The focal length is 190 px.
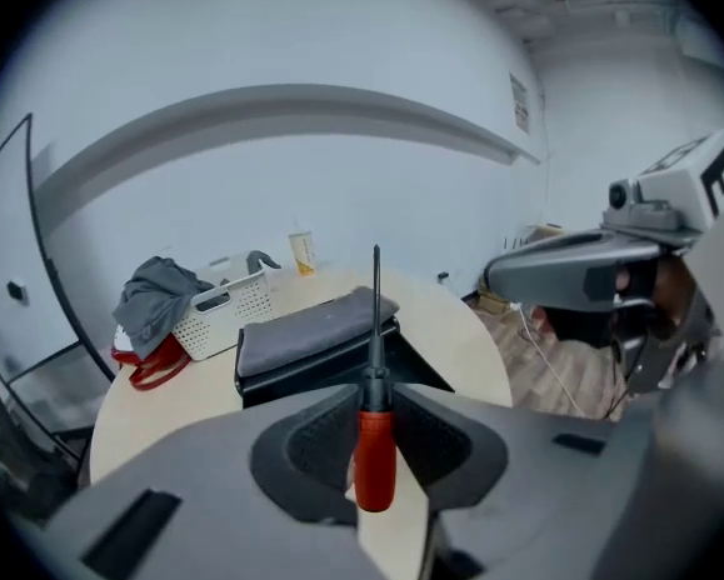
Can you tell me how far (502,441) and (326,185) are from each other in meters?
0.954

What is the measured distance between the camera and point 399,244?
1.098 meters

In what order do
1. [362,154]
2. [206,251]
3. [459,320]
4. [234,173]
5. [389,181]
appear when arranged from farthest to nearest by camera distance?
[389,181] > [362,154] > [206,251] > [234,173] > [459,320]

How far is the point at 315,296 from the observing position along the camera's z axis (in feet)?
1.788

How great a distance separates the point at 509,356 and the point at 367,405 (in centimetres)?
135.3

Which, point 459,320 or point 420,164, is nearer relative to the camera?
point 459,320

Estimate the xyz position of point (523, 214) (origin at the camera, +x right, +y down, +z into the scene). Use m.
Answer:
(1.844, -0.879, 1.659)

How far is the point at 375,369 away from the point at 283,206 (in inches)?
33.35

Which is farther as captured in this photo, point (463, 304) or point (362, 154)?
point (362, 154)

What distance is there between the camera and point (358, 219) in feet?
3.063

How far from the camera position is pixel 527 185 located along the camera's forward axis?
152.3cm

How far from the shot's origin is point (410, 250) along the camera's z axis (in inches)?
45.44

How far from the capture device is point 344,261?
3.238 ft

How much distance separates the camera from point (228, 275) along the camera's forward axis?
22.98 inches

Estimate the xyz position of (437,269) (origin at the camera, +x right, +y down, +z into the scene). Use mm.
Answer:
(554, -153, 1326)

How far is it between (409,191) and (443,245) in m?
0.485

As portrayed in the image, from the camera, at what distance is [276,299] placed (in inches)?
21.82

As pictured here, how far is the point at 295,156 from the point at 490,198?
1532 millimetres

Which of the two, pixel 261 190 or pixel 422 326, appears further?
pixel 261 190

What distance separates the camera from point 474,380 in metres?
0.244

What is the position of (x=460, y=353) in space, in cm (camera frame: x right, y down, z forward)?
(17.2, 11.2, 29.7)

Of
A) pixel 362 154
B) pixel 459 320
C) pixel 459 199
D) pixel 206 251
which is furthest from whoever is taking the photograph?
pixel 459 199

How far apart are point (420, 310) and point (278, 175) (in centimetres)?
78.2
